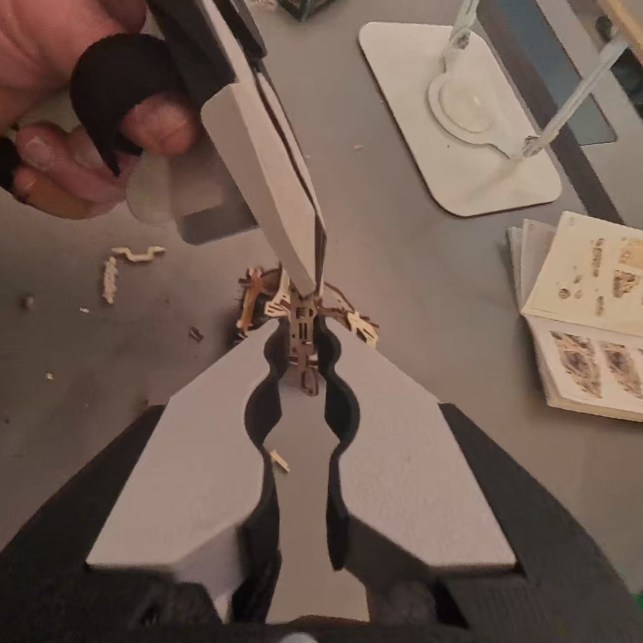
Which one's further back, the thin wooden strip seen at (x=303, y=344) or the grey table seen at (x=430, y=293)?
the grey table

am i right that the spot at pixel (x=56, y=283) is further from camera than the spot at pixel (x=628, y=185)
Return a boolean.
false

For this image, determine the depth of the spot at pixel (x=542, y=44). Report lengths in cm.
~57.3 cm

